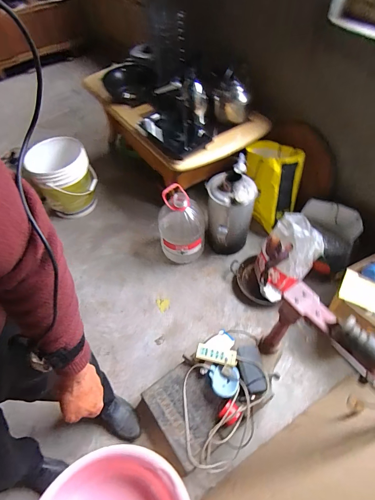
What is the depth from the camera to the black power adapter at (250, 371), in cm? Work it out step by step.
Edge pixels: (244, 344), (257, 397)
True size across the line of sight ≈ 20.1 cm
Apparent size = √((257 − 244)² + (397 − 344)²) = 55 px
Focal length ≈ 300 px
Distance from the camera = focal length × true size ÷ apparent size = 300 × 20.1 ÷ 55 = 109.6 cm
